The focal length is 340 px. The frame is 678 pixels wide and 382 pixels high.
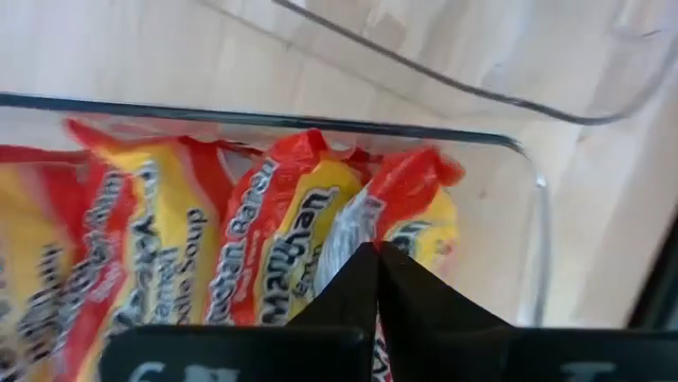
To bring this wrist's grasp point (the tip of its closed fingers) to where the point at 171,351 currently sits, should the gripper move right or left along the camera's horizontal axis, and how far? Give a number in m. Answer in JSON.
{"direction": "left", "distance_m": 0.028}

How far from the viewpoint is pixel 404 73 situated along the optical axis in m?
0.216

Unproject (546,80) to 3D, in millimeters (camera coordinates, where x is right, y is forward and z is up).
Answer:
(135, 225, 76)

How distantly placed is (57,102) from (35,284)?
122mm

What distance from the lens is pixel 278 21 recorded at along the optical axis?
20.5 cm

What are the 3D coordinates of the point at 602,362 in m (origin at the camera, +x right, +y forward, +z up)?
(0.027, 0.035, -0.017)

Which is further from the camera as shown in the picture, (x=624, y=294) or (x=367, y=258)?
(x=624, y=294)

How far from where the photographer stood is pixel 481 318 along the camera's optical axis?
2.37 inches

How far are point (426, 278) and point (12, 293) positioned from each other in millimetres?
152

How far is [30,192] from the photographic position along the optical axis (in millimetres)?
133

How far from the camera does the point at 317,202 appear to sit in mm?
134

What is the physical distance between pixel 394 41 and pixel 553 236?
0.173m

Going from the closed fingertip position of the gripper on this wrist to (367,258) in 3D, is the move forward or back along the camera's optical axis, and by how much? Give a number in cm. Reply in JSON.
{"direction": "back", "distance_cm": 1.9}

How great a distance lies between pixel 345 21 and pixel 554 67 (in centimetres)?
14.1

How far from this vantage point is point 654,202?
246mm

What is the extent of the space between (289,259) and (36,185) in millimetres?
104

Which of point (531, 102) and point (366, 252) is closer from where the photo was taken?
point (366, 252)

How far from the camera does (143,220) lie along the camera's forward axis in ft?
0.440

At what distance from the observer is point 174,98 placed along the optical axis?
20.5 centimetres

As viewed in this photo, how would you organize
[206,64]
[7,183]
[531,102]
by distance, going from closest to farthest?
[7,183] → [206,64] → [531,102]

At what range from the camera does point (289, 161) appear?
0.433 feet

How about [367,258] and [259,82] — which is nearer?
[367,258]

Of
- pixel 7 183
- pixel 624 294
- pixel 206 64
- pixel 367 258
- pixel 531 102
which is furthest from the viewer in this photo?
pixel 624 294

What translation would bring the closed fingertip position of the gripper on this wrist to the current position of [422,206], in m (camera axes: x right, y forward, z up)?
(0.019, 0.017, 0.015)

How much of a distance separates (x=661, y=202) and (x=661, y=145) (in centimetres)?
4.1

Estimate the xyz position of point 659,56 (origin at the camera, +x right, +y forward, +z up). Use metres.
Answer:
(0.216, 0.232, 0.094)

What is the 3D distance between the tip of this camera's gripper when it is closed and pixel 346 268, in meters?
0.028
